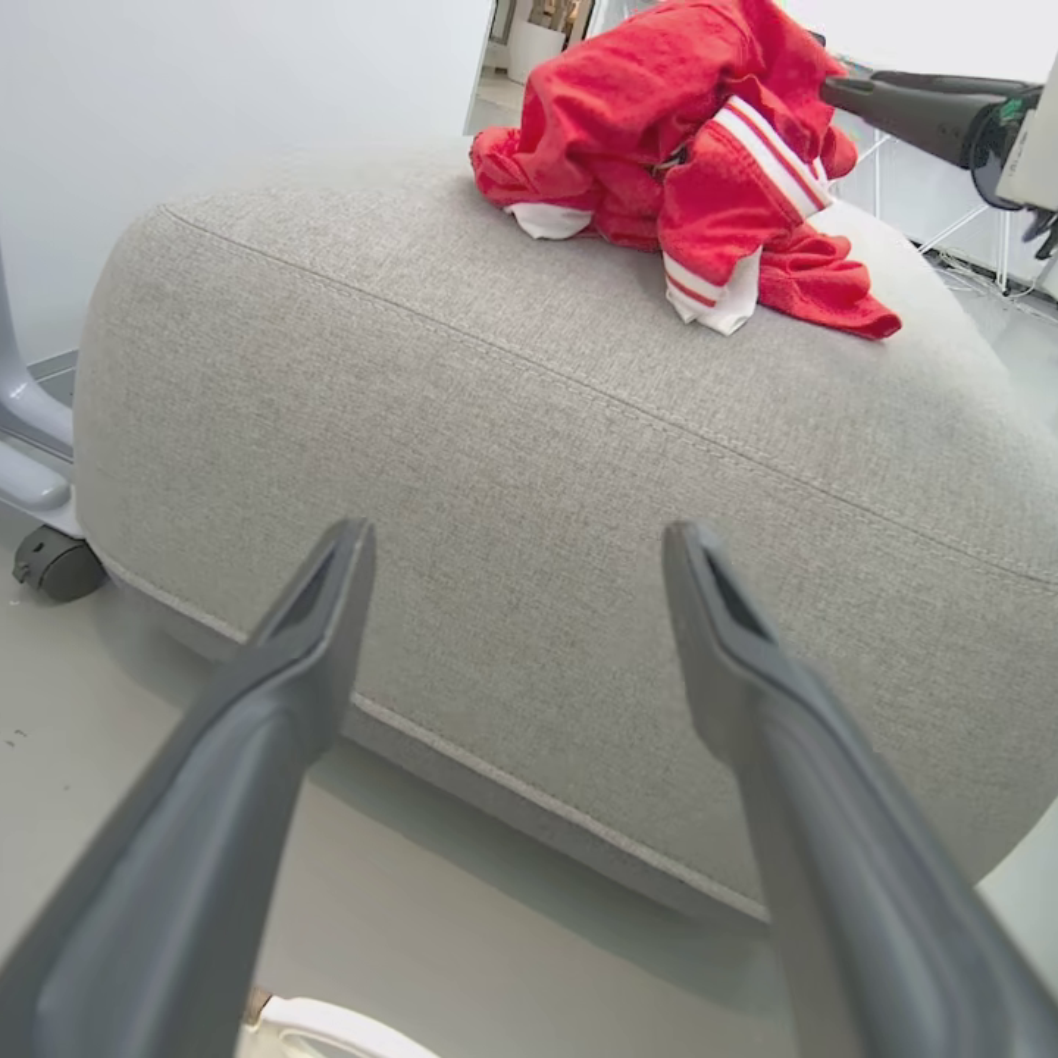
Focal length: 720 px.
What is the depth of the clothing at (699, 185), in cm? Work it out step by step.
Actual size ≈ 17.3 cm
Edges: (521, 225), (854, 151)
Apparent size = sqrt((854 - 521)^2 + (225 - 151)^2) = 341 px
Distance = focal length * actual size / apparent size = 720 * 17.3 / 341 = 36.5 cm
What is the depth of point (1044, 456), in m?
0.320
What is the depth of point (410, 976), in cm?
38.0
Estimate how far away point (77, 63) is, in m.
0.534
